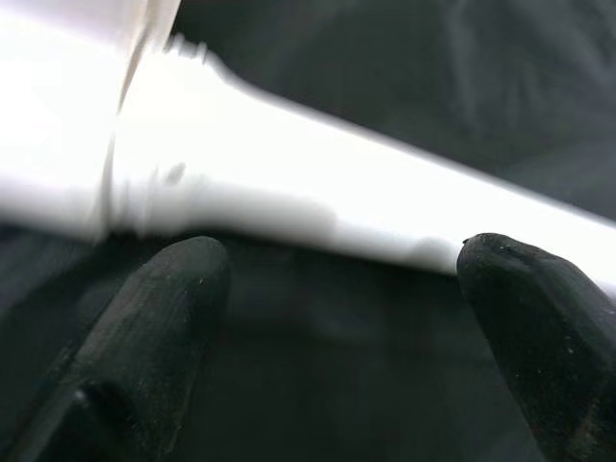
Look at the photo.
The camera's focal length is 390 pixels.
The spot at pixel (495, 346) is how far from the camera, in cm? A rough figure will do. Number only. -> 8
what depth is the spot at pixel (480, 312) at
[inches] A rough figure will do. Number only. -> 4
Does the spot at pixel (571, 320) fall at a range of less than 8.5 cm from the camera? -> yep
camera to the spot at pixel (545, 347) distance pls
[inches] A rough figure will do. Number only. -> 3
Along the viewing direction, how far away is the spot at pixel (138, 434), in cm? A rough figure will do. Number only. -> 6
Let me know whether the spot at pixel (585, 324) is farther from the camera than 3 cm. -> yep
